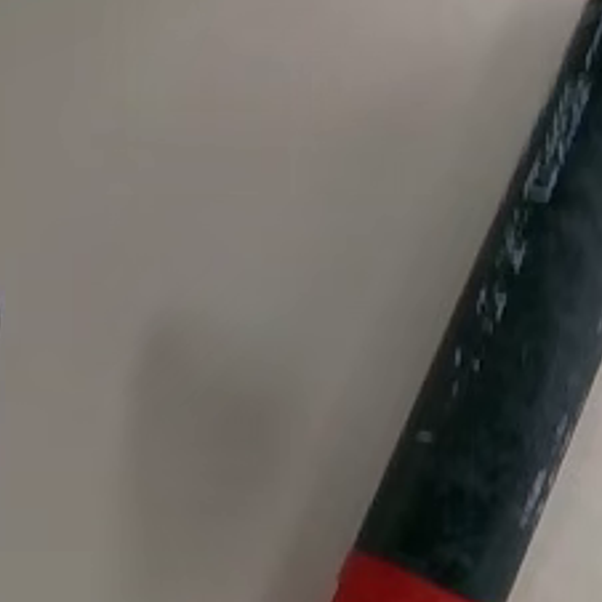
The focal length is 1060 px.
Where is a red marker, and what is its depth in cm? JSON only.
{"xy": [544, 291], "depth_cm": 12.1}
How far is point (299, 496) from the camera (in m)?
0.126
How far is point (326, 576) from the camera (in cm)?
12.3
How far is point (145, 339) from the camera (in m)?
0.130
